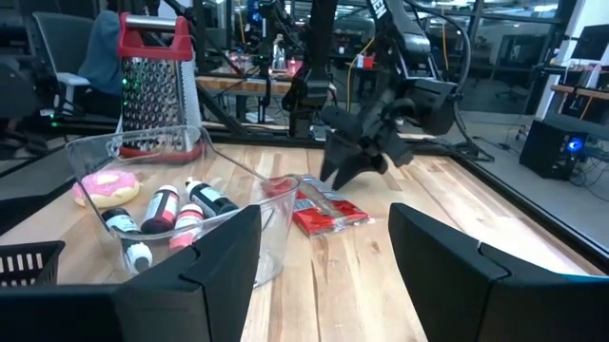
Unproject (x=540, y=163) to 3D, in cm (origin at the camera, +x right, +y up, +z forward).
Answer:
(228.8, 4.7, 295.4)

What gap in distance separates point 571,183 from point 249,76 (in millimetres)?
3031

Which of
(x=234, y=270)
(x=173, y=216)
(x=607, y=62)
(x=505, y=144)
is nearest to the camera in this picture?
(x=234, y=270)

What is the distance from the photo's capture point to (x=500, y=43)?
14.779 feet

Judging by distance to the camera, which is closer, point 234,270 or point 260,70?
point 234,270

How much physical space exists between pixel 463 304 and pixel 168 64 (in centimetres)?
56.9

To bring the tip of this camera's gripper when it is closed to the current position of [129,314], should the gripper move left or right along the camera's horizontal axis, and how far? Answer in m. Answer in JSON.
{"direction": "left", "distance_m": 0.032}

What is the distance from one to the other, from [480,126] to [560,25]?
5.712 feet

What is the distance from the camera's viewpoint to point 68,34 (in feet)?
6.331

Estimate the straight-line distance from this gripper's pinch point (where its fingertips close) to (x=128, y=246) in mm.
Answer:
231

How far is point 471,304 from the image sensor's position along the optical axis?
6.3 cm

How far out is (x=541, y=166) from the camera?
292.8 centimetres

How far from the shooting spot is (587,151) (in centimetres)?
281.4

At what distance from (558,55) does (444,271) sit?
4822 millimetres

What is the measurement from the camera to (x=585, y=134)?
2717 millimetres

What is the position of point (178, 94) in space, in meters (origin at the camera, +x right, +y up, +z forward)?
(-0.222, 0.132, 0.547)

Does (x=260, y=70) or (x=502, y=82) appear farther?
(x=502, y=82)

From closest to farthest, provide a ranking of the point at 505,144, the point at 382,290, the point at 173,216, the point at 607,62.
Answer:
the point at 382,290 → the point at 173,216 → the point at 607,62 → the point at 505,144

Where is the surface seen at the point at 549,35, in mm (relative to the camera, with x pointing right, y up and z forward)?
(3521, 1905, 4365)

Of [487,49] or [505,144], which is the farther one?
[487,49]

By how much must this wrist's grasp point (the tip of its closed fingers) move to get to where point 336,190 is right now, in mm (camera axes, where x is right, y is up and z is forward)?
(46, -19, 421)

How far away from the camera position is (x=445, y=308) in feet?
0.240

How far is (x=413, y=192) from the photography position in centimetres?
55.1

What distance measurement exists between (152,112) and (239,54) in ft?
5.659

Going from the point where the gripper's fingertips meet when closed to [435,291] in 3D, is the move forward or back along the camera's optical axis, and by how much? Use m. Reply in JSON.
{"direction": "back", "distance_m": 0.032}

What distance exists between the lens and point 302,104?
2.238 feet

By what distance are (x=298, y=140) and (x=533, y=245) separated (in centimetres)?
48.4
